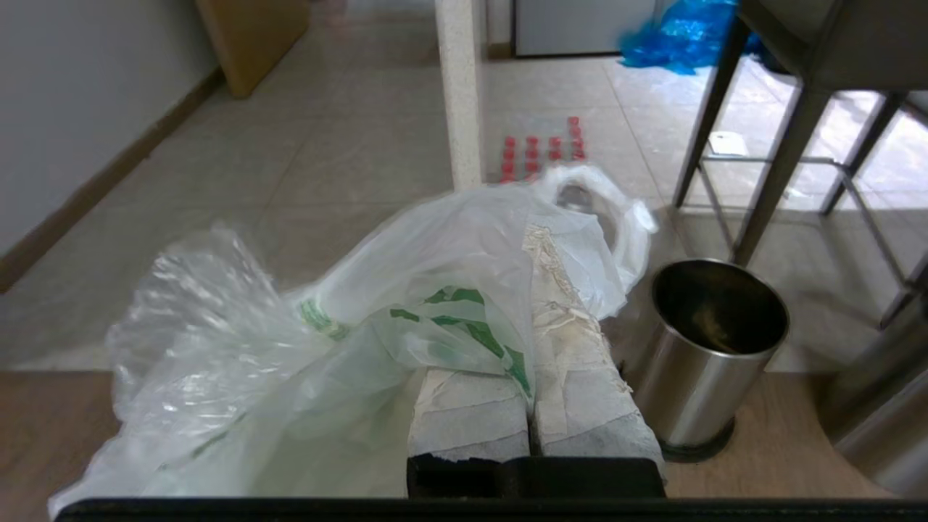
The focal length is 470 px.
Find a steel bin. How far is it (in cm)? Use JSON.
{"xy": [695, 376], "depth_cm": 68.1}
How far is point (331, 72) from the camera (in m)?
2.303
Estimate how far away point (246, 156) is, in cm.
173.1
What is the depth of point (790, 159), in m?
0.771
